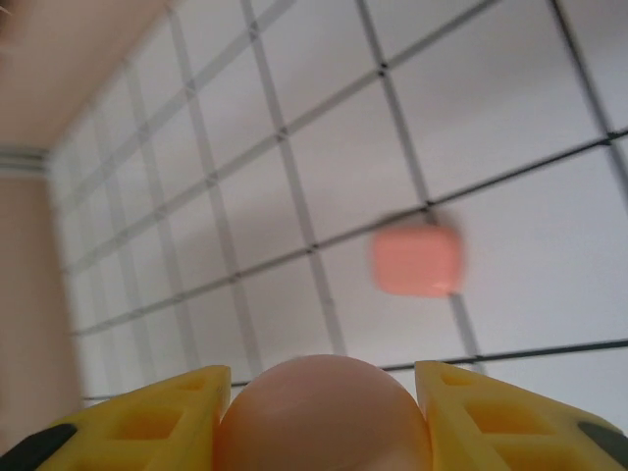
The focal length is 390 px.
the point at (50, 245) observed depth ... 66.9 cm
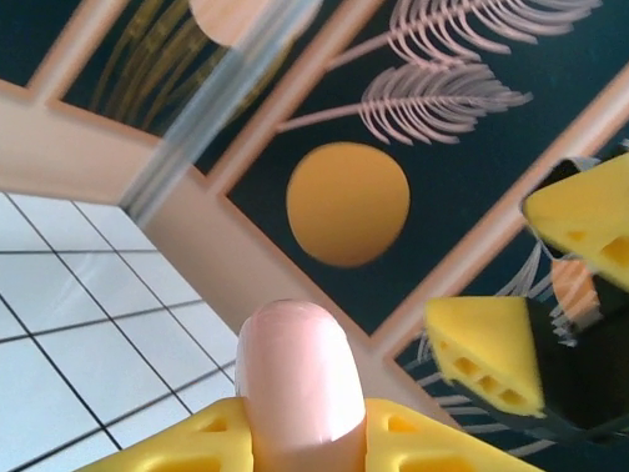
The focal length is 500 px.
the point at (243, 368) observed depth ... 8.6 cm
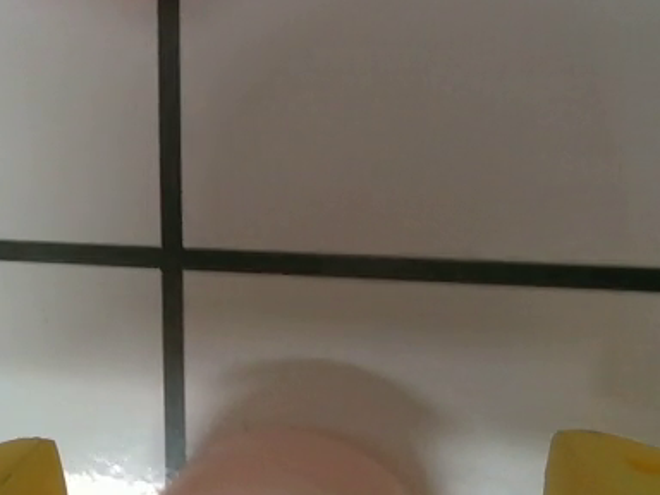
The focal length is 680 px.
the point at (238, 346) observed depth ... 11.7 cm
